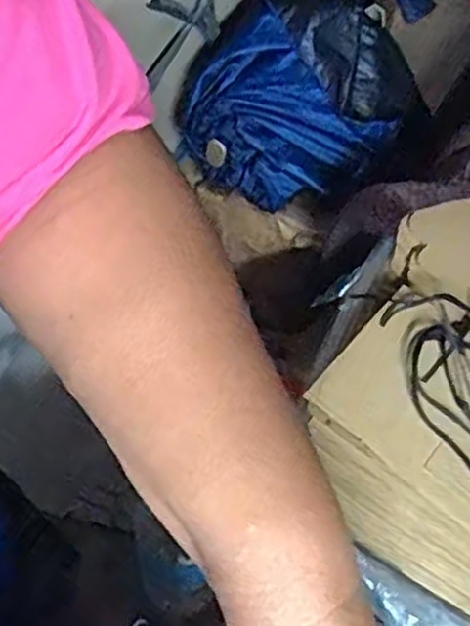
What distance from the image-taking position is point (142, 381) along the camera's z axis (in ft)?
0.82

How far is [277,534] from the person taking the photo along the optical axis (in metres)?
0.23

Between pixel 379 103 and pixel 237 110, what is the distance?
0.313 feet

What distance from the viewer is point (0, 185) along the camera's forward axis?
250 mm

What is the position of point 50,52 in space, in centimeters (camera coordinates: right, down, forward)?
(-6.2, -8.8, 24.3)

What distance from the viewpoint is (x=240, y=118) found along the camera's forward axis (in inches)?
18.91

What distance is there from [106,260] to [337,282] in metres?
0.17

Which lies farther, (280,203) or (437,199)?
(280,203)

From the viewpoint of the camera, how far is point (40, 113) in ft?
0.81

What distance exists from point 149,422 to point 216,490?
3.3 cm

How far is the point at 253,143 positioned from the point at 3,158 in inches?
10.39

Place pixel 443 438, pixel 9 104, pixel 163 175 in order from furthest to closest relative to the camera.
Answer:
1. pixel 443 438
2. pixel 163 175
3. pixel 9 104

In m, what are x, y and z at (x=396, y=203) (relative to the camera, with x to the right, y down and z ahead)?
(0.088, -0.060, 0.405)

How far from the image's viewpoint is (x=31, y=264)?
271 mm

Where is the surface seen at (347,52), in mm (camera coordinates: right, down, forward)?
(73, -170, 479)

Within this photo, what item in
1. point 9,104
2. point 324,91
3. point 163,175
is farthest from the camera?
point 324,91

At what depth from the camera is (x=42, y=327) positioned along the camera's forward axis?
0.28 m

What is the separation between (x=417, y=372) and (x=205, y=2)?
12.04 inches

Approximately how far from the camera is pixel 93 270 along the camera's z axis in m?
0.26

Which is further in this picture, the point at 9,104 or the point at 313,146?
the point at 313,146

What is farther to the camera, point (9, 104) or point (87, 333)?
point (87, 333)

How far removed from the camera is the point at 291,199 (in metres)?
0.50

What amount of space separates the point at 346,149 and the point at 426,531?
10.34 inches
